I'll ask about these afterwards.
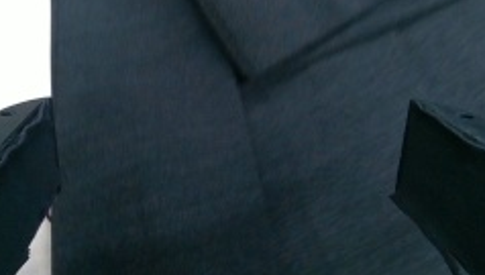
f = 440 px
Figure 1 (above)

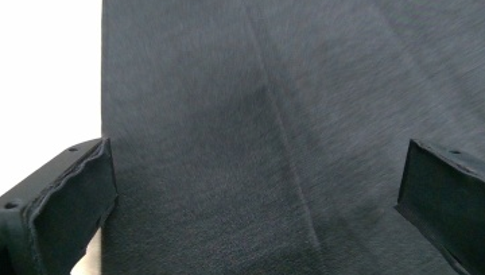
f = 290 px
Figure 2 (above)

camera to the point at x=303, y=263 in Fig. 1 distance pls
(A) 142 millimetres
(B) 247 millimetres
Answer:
A
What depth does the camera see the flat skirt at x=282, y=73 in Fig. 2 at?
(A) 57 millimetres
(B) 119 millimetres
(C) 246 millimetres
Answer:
B
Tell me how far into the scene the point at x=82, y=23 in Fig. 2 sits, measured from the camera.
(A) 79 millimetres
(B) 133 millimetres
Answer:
B
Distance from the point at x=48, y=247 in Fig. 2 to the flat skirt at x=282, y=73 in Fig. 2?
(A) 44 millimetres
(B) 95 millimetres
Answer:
B
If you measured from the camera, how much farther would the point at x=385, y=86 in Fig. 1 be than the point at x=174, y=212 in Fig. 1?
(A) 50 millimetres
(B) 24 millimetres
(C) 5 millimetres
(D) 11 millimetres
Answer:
B
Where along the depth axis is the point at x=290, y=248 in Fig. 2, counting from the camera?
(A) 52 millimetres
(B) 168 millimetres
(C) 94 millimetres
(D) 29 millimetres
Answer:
C
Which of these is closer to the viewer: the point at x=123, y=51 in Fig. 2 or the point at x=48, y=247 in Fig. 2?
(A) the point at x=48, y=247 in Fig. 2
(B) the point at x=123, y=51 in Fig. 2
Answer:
A
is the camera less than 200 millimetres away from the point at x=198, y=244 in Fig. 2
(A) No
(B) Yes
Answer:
B
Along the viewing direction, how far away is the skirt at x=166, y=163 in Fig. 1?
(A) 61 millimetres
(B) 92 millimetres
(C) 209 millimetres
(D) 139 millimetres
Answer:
D
